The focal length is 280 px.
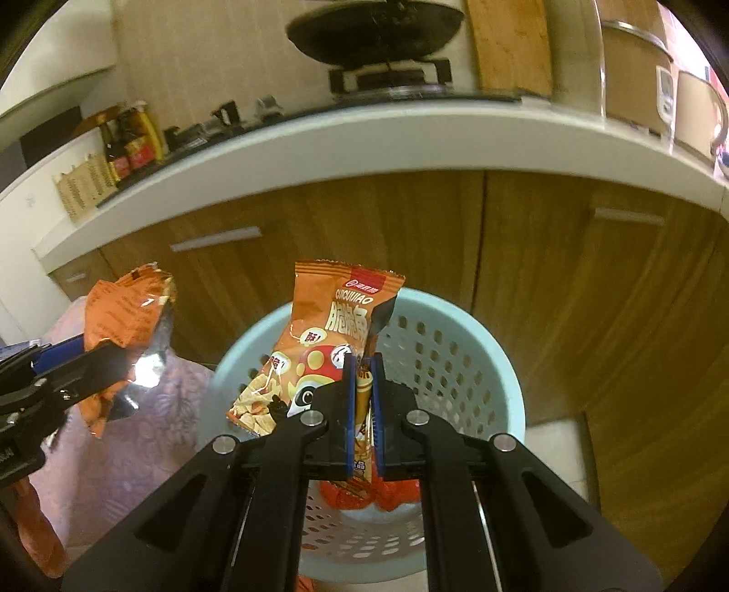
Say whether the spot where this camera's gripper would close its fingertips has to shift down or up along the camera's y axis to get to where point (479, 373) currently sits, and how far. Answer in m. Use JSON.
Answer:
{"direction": "down", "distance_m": 0.032}

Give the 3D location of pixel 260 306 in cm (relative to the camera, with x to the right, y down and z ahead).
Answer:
(-14.7, 1.5, 38.4)

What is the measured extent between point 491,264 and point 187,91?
3.291 feet

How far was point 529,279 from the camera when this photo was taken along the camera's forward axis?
30.1 cm

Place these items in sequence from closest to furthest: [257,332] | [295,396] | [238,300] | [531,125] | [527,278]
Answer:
[295,396], [531,125], [257,332], [527,278], [238,300]

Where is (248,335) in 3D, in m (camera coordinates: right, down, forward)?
(-0.118, 0.040, 0.271)

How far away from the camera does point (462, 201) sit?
245 millimetres

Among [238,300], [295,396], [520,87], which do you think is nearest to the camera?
[295,396]

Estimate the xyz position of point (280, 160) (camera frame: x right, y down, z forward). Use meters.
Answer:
(-0.071, -0.118, 0.217)

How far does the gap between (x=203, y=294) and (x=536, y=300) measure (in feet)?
1.57

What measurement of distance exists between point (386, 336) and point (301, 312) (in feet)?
0.59

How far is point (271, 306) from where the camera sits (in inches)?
14.95

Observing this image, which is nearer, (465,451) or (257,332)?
(465,451)

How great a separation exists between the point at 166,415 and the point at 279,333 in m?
0.16

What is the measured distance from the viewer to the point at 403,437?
0.239 ft

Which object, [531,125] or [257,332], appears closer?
[531,125]

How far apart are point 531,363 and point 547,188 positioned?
1.061 ft

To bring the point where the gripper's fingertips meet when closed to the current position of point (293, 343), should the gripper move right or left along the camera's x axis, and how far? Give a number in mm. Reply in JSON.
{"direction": "left", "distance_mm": 39}

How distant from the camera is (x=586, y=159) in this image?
0.17 m

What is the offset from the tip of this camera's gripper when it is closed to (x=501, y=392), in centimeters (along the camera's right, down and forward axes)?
(10.6, 3.8, 6.1)

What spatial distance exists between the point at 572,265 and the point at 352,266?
0.30 m

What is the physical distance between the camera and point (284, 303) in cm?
37.2

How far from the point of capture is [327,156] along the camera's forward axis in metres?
0.21

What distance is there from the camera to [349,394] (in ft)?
0.29

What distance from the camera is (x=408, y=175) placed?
235mm

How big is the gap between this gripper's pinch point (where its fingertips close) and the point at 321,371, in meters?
0.02

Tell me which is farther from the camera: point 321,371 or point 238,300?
point 238,300
